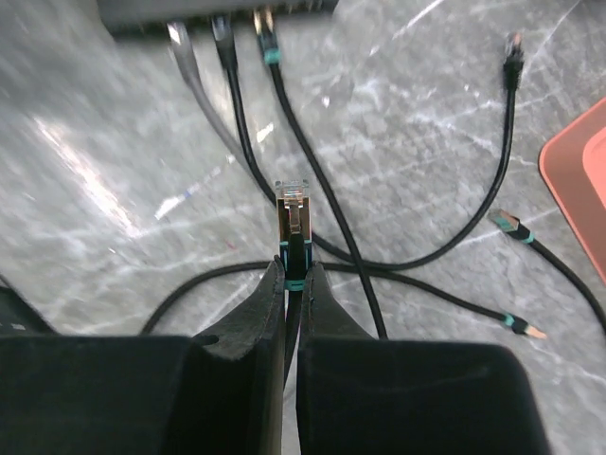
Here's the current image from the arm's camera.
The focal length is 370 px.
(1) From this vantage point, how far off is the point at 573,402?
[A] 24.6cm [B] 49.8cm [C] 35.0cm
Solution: [C] 35.0cm
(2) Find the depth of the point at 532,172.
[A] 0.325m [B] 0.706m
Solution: [A] 0.325m
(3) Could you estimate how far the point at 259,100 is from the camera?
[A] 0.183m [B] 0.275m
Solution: [B] 0.275m
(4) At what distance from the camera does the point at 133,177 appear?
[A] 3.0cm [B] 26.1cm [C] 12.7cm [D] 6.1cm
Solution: [B] 26.1cm
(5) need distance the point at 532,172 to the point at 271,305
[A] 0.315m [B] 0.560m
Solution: [A] 0.315m
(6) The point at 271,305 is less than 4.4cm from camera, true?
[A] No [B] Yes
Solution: [A] No
